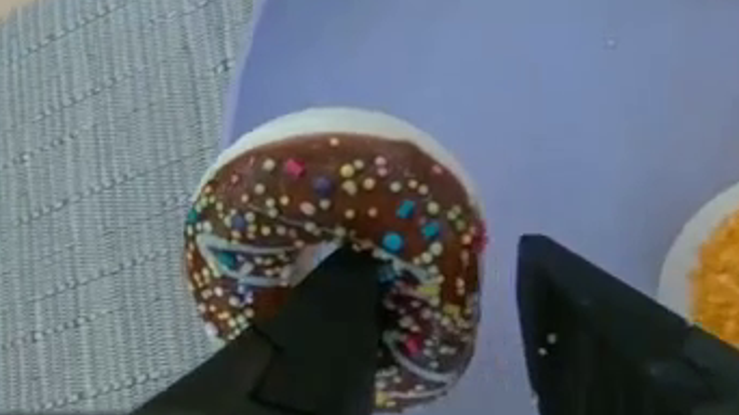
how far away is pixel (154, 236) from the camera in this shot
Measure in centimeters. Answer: 19.3 centimeters
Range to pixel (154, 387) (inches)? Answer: 7.3 inches
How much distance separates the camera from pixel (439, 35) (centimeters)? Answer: 16.1 centimeters
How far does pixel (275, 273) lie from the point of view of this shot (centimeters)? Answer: 10.2 centimeters
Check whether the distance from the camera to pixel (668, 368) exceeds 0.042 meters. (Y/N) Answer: Y
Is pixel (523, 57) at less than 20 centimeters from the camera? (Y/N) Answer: Y
